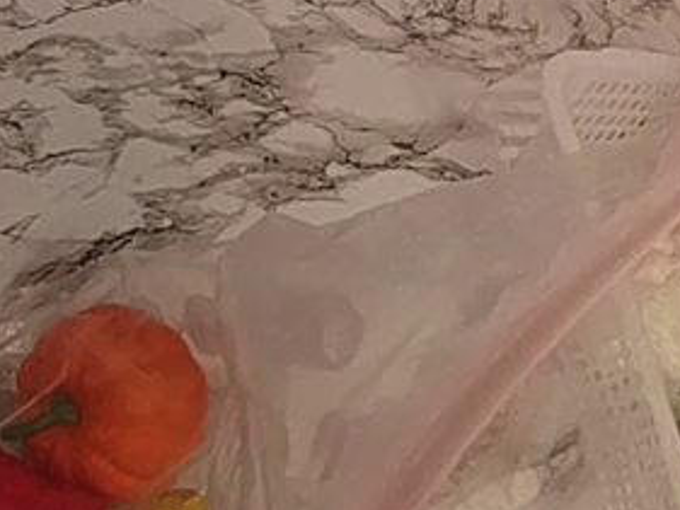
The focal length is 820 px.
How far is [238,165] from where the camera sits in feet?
1.43

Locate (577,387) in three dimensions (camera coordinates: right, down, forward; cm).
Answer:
(13.5, 7.3, 44.6)

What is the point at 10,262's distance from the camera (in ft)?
1.20

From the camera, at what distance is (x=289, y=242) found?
423 millimetres

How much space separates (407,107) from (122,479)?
1.004ft

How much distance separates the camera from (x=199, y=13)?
1.536 feet

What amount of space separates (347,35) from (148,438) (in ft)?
1.02

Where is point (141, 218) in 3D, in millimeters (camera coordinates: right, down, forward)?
(-99, -19, 402)

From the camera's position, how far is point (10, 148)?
38.7 centimetres

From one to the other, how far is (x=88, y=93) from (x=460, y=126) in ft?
0.76

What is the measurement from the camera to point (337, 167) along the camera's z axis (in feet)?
1.52

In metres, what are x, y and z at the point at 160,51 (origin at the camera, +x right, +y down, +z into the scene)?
(-0.099, -0.116, 0.446)

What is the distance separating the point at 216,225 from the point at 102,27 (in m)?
0.14

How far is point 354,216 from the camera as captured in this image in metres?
0.45

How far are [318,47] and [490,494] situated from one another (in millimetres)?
282

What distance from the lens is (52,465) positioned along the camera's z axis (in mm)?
281

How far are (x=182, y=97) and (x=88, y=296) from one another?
0.420ft

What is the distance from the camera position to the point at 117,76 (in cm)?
42.8
